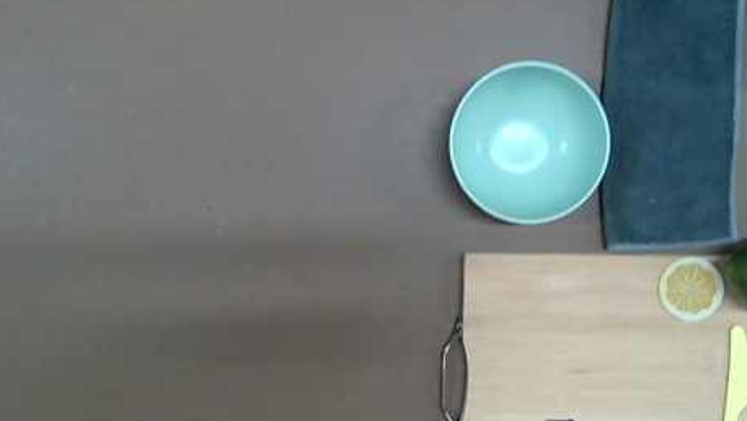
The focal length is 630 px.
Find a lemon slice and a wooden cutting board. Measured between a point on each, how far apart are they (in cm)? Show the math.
Lemon slice: pixel (689, 284), depth ≈ 56.7 cm
Wooden cutting board: pixel (570, 336), depth ≈ 57.2 cm
Difference in the image plane ≈ 11.7 cm
Depth difference = 57.2 - 56.7 = 0.5 cm
Distance = sqrt(difference in the image plane^2 + depth difference^2) = sqrt(11.7^2 + 0.5^2) = 11.7 cm
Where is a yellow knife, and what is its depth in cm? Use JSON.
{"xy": [741, 369], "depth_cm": 57.2}
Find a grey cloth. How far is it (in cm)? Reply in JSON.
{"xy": [676, 35], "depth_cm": 56.4}
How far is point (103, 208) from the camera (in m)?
0.580
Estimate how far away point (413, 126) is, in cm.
57.5
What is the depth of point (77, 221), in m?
0.581
